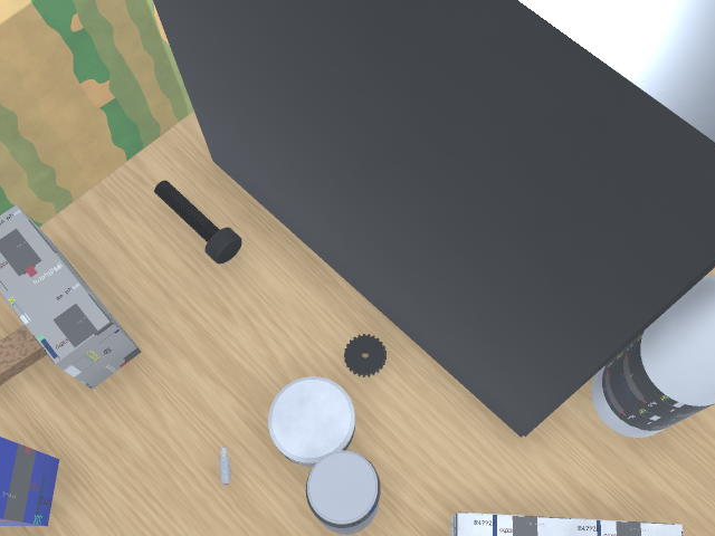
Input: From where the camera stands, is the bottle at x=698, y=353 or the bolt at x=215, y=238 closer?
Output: The bottle
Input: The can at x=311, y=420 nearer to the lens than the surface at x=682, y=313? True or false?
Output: False
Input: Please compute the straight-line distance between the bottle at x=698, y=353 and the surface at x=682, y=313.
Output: 3.3 cm
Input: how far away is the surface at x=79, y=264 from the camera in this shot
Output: 84.1 cm
